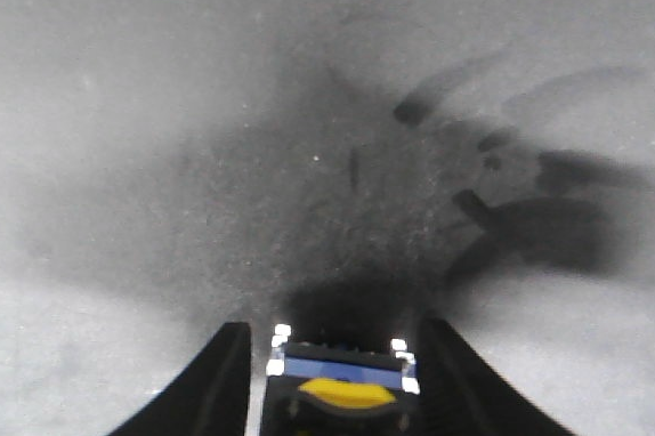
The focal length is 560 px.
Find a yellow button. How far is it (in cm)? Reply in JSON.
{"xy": [338, 394], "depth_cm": 10.2}
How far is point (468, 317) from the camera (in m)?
0.126
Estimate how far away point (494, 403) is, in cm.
8.5
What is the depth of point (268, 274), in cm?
12.5
